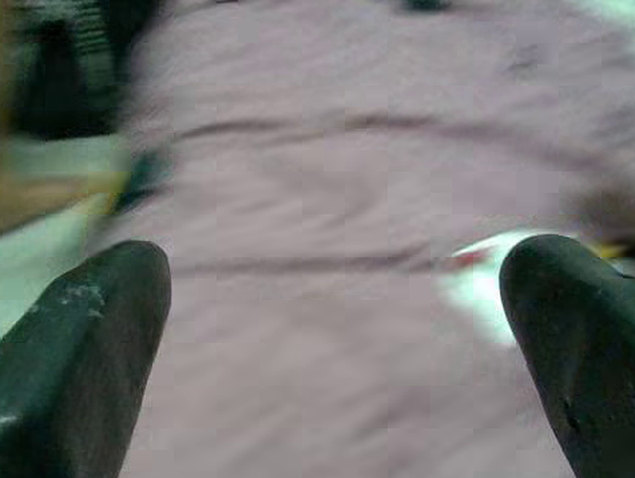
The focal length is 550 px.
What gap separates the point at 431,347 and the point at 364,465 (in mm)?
69

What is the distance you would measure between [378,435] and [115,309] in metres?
0.175

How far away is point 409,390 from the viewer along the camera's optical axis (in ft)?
0.792

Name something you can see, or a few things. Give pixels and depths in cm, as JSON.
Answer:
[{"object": "purple blanket", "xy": [342, 316], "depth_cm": 27.2}]

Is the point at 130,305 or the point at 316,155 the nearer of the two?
the point at 130,305

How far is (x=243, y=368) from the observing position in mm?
245

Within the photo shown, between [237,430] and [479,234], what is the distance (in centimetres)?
18.7

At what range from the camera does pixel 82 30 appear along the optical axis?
948 mm

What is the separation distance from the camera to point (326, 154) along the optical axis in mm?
385

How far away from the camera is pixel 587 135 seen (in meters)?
0.431

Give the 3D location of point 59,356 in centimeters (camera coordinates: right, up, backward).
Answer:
(-2.9, -1.3, -6.0)

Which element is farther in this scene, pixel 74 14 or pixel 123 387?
pixel 74 14

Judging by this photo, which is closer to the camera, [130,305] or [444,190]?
[130,305]

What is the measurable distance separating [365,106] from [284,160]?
0.098 m

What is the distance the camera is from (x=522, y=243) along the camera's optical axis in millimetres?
100

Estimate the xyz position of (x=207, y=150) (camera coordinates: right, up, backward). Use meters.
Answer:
(-0.079, 0.063, -0.388)

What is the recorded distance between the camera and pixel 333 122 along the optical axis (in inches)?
16.28

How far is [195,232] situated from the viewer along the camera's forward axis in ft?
1.054
